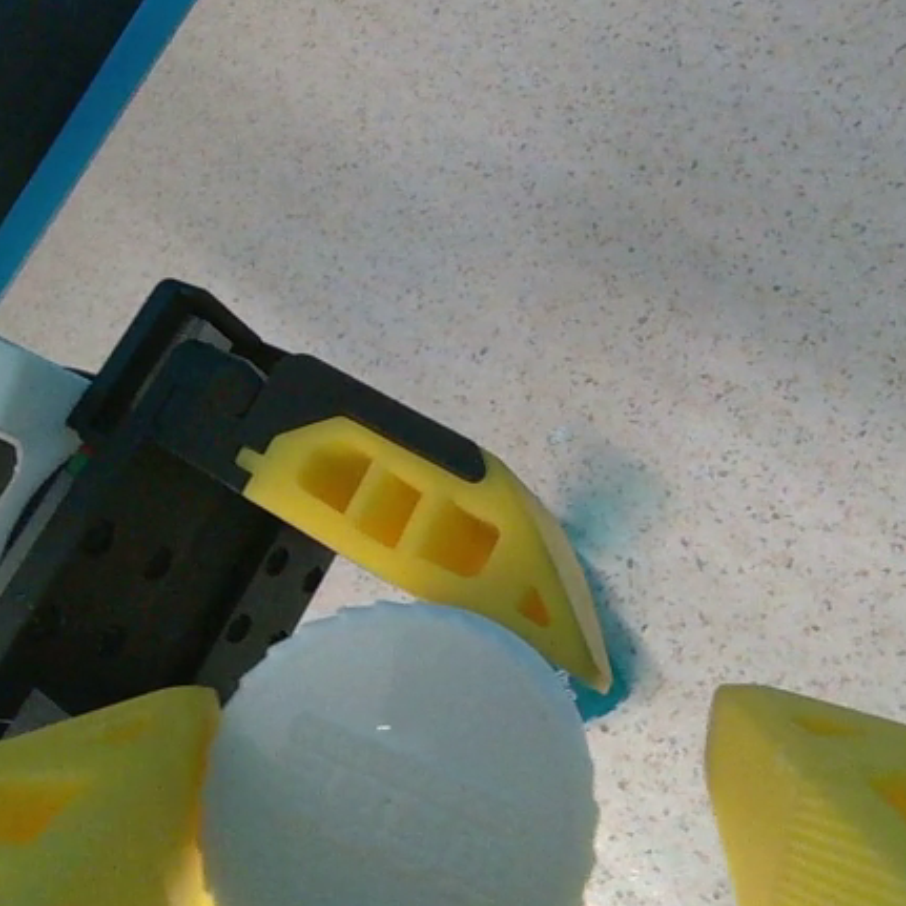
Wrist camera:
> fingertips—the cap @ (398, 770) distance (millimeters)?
14
